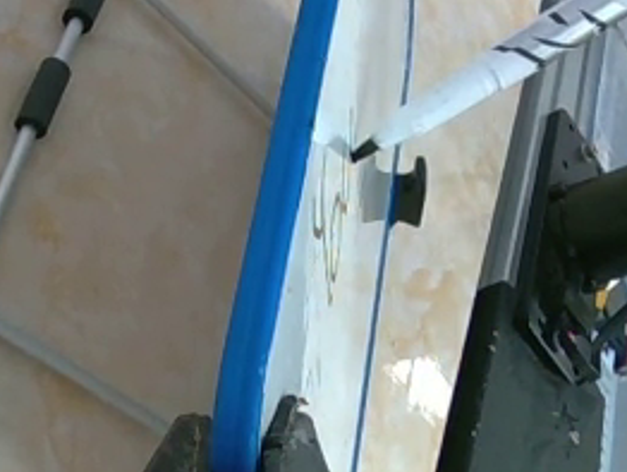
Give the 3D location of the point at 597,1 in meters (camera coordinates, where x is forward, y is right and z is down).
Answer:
(0.209, 0.060, -0.049)

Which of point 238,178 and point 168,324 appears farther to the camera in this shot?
point 238,178

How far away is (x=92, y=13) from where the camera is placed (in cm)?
31.5

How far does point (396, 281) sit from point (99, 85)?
17.4 cm

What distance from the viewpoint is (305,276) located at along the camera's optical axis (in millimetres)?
143

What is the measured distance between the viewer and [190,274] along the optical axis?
32.2 centimetres

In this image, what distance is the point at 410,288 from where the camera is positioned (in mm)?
437

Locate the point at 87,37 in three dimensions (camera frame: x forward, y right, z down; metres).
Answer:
(0.317, -0.077, -0.067)

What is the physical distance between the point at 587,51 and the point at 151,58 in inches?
19.29

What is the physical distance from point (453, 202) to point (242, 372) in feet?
1.291

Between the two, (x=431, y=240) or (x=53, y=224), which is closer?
(x=53, y=224)

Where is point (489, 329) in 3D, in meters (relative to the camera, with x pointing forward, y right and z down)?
(0.481, 0.088, 0.048)

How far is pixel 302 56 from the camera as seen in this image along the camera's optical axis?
5.72 inches

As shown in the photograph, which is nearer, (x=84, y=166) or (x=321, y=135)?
(x=321, y=135)

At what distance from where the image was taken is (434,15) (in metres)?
0.548

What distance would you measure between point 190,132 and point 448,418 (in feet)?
0.626

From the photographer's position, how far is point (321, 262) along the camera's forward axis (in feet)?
0.539

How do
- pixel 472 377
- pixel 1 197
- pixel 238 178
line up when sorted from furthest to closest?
pixel 472 377 > pixel 238 178 > pixel 1 197

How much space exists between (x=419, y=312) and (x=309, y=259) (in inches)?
11.60

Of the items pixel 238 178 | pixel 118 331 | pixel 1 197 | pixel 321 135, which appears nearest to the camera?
pixel 321 135

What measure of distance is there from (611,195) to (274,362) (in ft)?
1.510

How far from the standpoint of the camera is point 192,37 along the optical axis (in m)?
0.361

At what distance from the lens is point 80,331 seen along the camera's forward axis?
276mm
